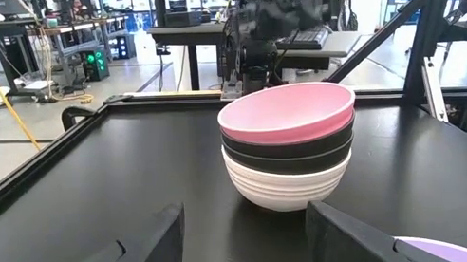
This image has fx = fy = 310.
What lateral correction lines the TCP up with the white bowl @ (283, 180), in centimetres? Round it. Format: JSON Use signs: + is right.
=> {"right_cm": 5}
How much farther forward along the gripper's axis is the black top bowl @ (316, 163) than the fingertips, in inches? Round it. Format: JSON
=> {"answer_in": 8}
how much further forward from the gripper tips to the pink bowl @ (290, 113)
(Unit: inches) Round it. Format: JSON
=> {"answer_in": 12}
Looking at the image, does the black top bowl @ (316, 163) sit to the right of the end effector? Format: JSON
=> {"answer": true}
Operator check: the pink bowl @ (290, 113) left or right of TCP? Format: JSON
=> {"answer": "right"}
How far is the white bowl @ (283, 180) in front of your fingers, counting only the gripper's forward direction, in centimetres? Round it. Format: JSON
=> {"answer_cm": 19}
